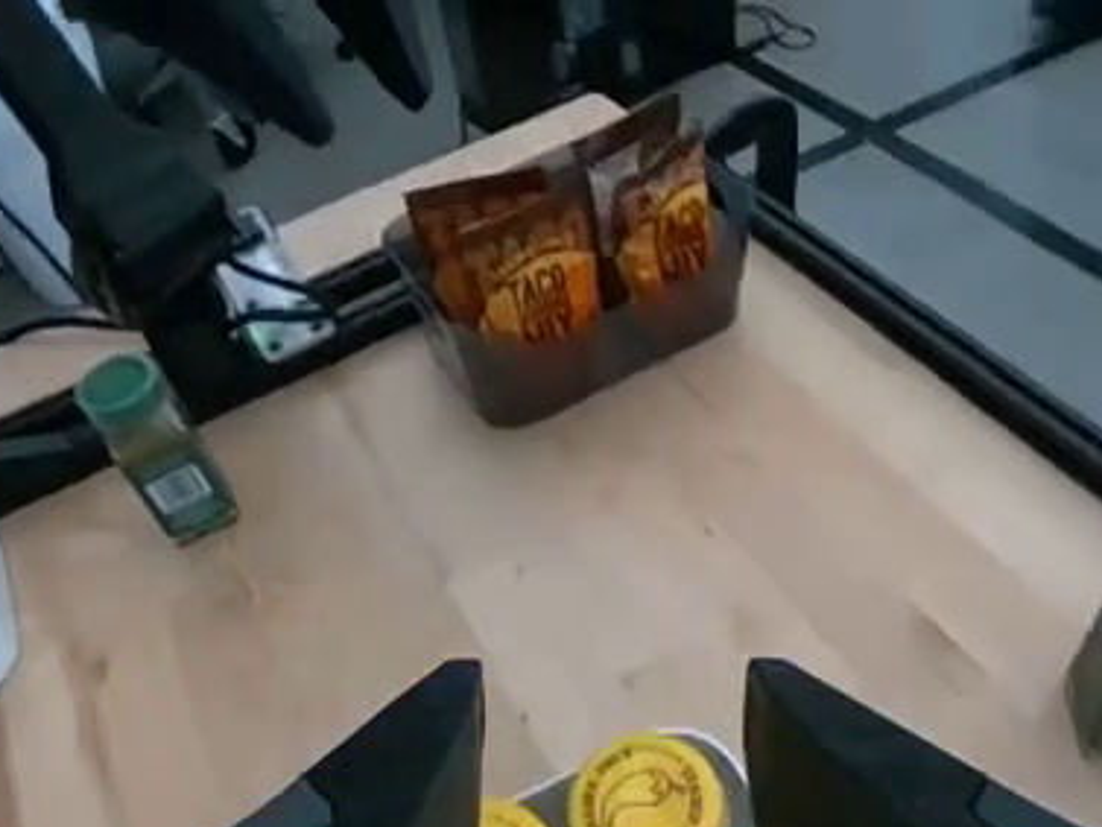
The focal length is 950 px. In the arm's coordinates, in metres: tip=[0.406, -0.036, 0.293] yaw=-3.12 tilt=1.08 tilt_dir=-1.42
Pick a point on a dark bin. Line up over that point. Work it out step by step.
Dark bin: at (591, 334)
Going straight down, the gripper lands: below the picture
Gap right in the picture ≈ -0.030 m
Gap up in the picture ≈ 0.380 m
Picture right, in the arm's axes = (cos(yaw), sin(yaw)) = (cos(-3.12), sin(-3.12)) = (-1.000, -0.022)
Picture up, in the arm's axes = (-sin(yaw), cos(yaw)) = (0.022, -1.000)
Move = gap right × picture right + gap up × picture up = -0.030 × (-1.000, -0.022) + 0.380 × (0.022, -1.000) = (0.038, -0.379) m
New position = tip + move = (0.406, -0.036) + (0.038, -0.379) = (0.444, -0.415) m
Distance to move = √(0.038² + (-0.379)²) = 0.381 m
Already lined up (within 0.02 m)? 0.381 ≥ 0.02, so no
